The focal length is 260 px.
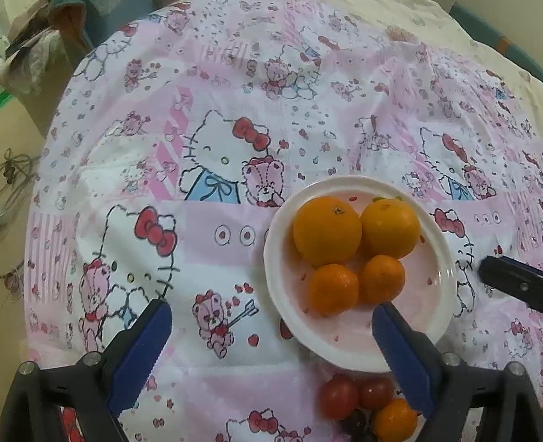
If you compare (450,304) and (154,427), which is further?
(450,304)

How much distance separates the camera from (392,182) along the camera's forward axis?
0.966 feet

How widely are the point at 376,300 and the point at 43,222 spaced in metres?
0.36

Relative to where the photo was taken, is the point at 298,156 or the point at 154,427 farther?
the point at 298,156

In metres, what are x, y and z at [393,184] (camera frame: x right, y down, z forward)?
(0.148, -0.046, 0.294)

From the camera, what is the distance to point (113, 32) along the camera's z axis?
0.26 meters

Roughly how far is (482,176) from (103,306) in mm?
496

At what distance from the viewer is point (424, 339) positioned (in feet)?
0.25

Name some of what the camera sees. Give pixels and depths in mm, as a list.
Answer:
- patterned pink tablecloth (192, 162): 261 mm
- white plate (443, 256): 236 mm
- loose mandarin (395, 422): 148 mm

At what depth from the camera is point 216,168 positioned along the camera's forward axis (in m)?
0.27

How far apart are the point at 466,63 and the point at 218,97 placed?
82.2 centimetres

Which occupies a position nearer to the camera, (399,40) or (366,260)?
(366,260)

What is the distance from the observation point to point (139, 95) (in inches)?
11.23

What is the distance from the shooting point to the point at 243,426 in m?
0.15

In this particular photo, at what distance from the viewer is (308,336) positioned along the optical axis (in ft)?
0.62

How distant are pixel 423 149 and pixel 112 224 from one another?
1.323 feet

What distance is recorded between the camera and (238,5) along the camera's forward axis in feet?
1.46

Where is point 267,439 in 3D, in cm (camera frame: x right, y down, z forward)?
(-0.3, 16.7, 15.2)
